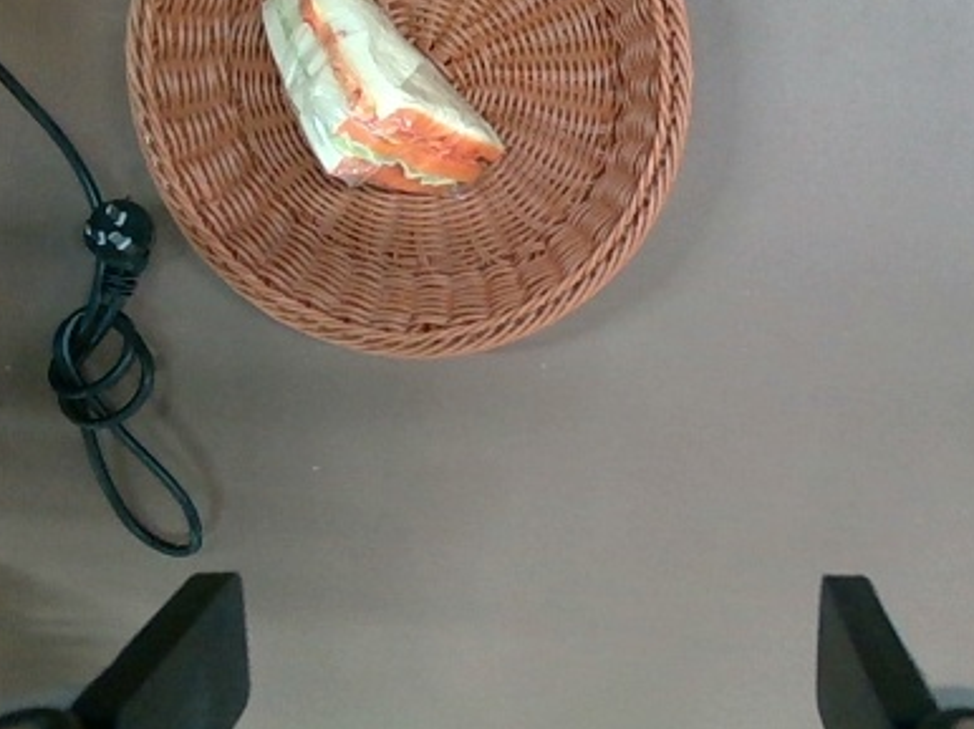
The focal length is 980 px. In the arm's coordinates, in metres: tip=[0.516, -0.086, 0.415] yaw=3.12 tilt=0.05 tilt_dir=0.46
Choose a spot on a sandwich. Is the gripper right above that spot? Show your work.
Sandwich: pixel (377, 81)
Going straight down, the gripper lands at: (616, 249)
Gap right in the image ≈ -0.103 m
Gap up in the image ≈ 0.087 m
Image right, in the arm's axes = (cos(yaw), sin(yaw)) = (cos(3.12), sin(3.12)) = (-1.000, 0.022)
Image up, in the arm's axes = (-sin(yaw), cos(yaw)) = (-0.022, -1.000)
Move = gap right · image right + gap up · image up = -0.103 · (-1.000, 0.022) + 0.087 · (-0.022, -1.000) = (0.101, -0.089) m
Target = tip + move = (0.516, -0.086) + (0.101, -0.089) = (0.617, -0.175) m
Length of the move = √(0.101² + (-0.089)²) = 0.135 m
Lined up (within 0.02 m)? 0.135 ≥ 0.02, so no
